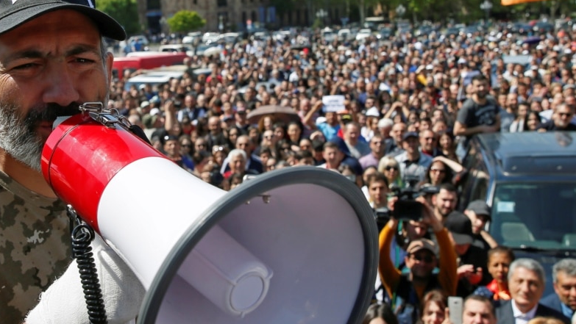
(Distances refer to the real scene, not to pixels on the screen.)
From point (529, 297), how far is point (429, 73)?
15.1 m

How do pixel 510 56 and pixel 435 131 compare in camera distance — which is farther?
pixel 510 56

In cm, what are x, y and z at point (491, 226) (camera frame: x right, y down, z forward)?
(150, 48, 559)

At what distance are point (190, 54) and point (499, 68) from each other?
2739cm

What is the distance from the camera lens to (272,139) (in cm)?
904

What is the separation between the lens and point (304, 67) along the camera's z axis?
932 inches

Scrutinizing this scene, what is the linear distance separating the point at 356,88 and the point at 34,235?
14.6 meters

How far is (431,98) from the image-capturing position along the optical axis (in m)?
13.8

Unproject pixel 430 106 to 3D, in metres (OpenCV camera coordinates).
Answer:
(2.16, -0.84, 11.36)

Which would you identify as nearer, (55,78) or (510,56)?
(55,78)

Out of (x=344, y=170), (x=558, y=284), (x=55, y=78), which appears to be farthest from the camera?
(x=344, y=170)

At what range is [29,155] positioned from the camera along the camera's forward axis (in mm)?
1809

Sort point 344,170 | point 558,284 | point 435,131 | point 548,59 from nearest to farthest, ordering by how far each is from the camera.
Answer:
point 558,284 → point 344,170 → point 435,131 → point 548,59

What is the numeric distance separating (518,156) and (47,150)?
489 centimetres

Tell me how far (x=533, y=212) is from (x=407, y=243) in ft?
3.15

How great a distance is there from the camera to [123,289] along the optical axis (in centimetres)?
147

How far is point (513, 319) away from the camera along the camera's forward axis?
174 inches

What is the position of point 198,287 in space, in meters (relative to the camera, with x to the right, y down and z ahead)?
(-0.16, 0.22, 1.35)

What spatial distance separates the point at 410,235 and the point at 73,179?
4.10m

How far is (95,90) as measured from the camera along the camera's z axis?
185cm

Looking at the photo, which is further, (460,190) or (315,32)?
(315,32)

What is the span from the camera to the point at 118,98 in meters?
18.5

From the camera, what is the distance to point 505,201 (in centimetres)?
561
